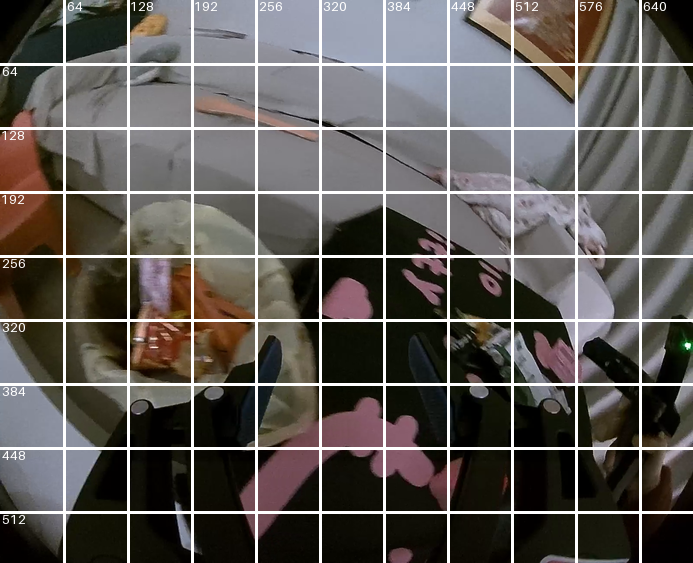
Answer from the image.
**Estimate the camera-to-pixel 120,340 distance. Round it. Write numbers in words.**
twenty centimetres

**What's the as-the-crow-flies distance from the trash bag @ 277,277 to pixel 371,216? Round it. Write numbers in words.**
twenty-eight centimetres

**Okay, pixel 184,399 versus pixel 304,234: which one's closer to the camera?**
pixel 184,399

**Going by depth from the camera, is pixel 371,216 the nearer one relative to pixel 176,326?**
no

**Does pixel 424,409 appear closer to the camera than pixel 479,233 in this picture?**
yes

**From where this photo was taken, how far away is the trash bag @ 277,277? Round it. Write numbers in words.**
twenty-seven centimetres

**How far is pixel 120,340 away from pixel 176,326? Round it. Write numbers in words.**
seven centimetres

